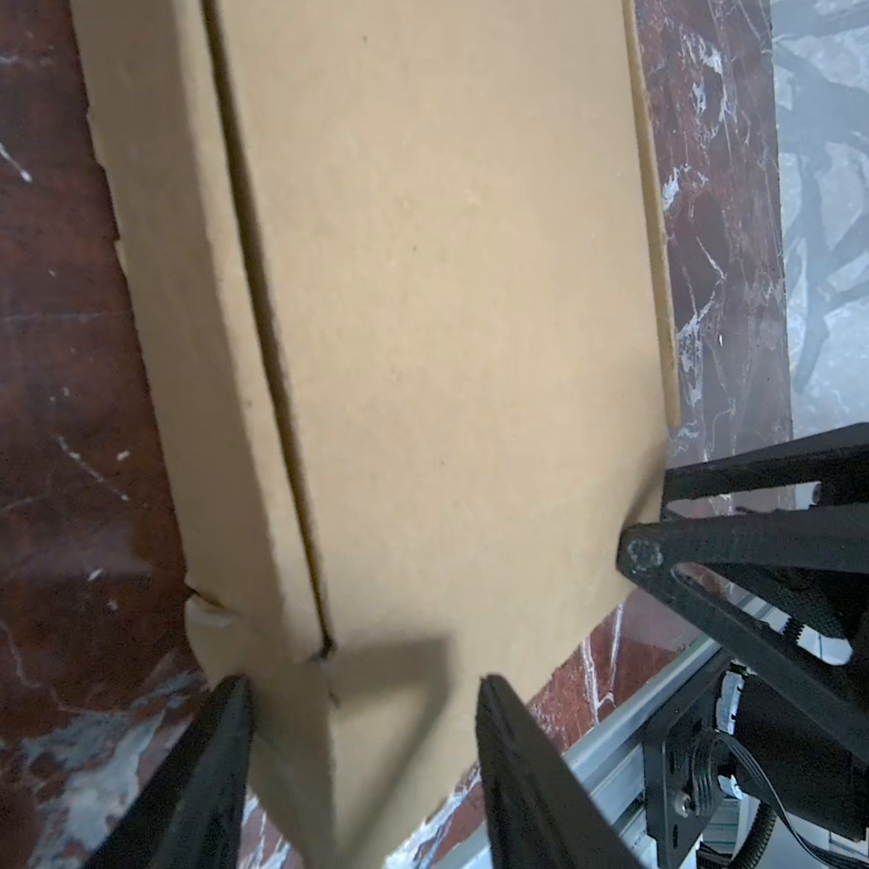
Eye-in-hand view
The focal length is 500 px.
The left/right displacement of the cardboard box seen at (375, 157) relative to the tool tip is 0.2 cm right.
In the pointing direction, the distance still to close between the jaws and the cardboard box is 3.4 cm.
